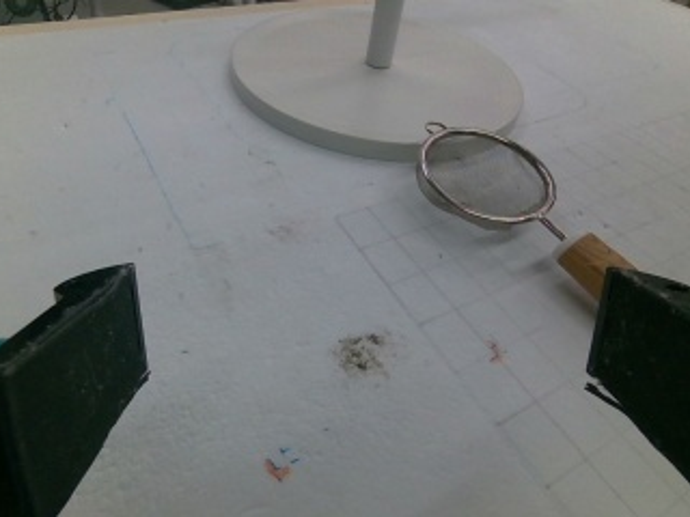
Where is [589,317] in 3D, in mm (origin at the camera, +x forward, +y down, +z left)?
(214, 26, -109)

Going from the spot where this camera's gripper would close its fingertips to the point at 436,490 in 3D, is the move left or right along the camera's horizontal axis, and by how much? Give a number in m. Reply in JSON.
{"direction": "right", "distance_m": 0.026}

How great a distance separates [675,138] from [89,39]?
0.43 metres

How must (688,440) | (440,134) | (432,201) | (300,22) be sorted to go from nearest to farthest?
1. (688,440)
2. (432,201)
3. (440,134)
4. (300,22)

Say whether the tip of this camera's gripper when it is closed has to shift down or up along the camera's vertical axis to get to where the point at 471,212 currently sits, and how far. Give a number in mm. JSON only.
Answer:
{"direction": "up", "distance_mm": 29}

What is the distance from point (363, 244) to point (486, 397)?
88 millimetres

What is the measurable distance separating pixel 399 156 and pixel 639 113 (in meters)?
0.22

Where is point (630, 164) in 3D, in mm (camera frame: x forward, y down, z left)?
(310, -61, -184)

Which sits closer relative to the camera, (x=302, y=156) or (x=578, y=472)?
(x=578, y=472)

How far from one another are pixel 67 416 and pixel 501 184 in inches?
10.13

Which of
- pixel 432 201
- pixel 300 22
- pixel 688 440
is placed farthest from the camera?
pixel 300 22

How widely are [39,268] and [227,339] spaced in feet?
0.29

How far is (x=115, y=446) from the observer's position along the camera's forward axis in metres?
0.15

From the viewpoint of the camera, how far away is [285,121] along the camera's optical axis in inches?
10.97

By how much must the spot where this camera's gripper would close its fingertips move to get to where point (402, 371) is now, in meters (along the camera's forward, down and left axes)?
(0.067, 0.036, -0.018)

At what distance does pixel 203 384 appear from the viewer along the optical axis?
0.17 meters

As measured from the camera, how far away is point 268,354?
0.583 feet

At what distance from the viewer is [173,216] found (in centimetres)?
22.1

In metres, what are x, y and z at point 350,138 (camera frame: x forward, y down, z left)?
(0.270, -0.069, -0.003)

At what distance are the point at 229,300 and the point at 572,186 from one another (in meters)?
0.21

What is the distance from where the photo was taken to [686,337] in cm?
7.5

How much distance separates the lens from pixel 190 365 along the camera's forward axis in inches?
6.68

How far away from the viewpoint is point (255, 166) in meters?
0.26

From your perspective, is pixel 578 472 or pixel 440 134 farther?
pixel 440 134

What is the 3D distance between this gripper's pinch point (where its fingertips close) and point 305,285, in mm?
92

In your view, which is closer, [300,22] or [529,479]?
[529,479]

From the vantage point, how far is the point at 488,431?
0.17 metres
